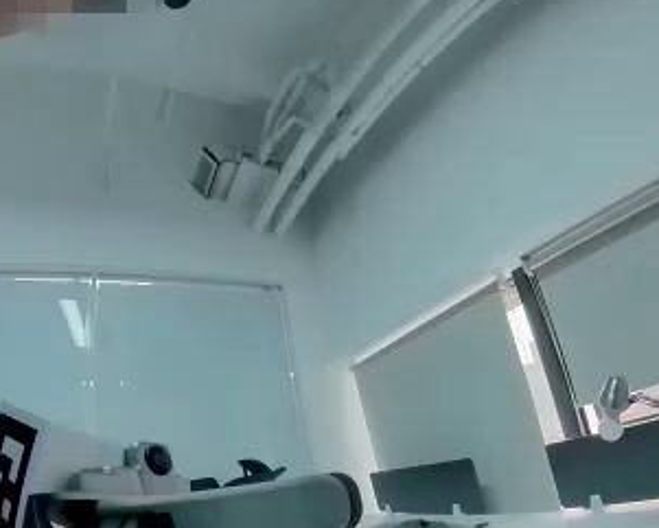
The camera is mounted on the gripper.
Q1. camera to pixel (458,439) longer than camera to pixel (480,513)?
A1. yes

Q2. What margin of depth does pixel (281,101) have over pixel (552,97) in cm? No need to be exact. Write numbers in words.
A2. one hundred one centimetres

Q3. How far from the camera would you say pixel (495,196) is in cm? No need to be exact. Write numbers in words.
A3. one hundred thirty-four centimetres

Q4. What's the 3D distance pixel (458,439) to pixel (329,415) in cm? No need to be exact. Write numbers in words.
A4. ninety-six centimetres

Q5. Where along the depth axis is pixel (329,415), counting from the camera in cm? No need to be exact. Write numbers in words.
A5. two hundred six centimetres

Q6. I'd like to know the distance between pixel (480,513) and pixel (552,97). Answer in cm. No need to be exact. Write numbers in words.
A6. one hundred seventy-nine centimetres

Q7. Pixel (548,303) — depth in cm? No need to be exact. Write numbers in words.
A7. one hundred seventeen centimetres

Q8. How far from pixel (495,196) is pixel (548,303) in cm? No need to be exact. Write numbers in words.
A8. fifty-two centimetres

